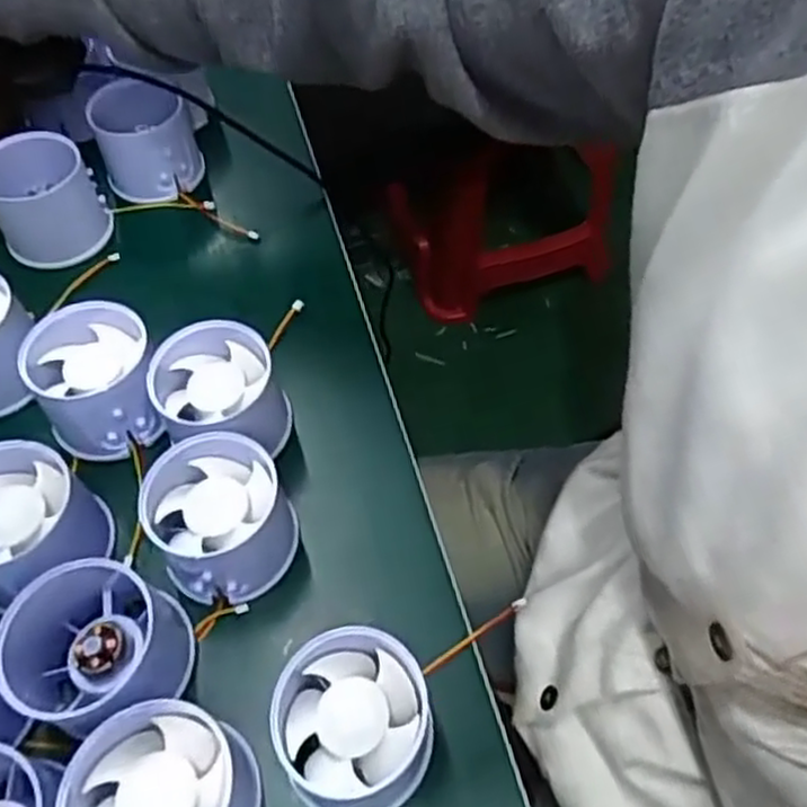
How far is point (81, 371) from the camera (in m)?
0.33
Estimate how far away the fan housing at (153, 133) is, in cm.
45.3
